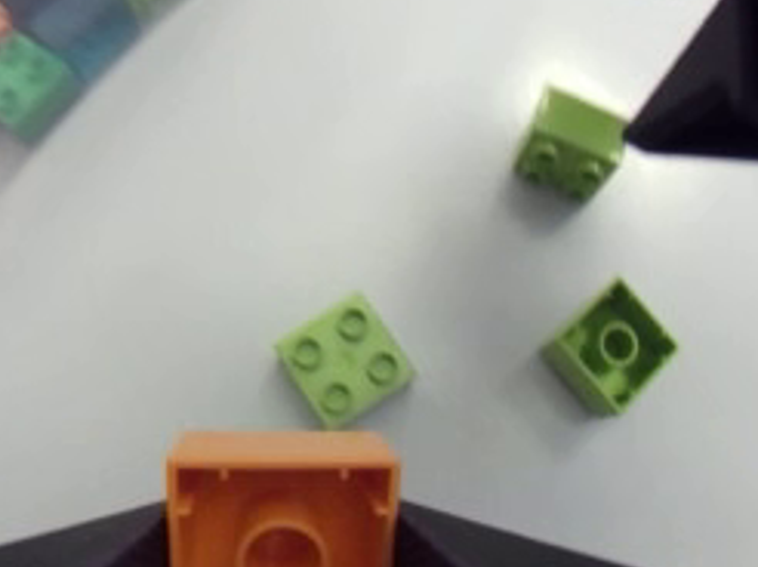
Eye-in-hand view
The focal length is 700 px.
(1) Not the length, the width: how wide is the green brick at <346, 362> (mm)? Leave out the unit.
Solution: 30
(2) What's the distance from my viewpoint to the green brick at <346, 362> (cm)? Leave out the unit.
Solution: 20.6
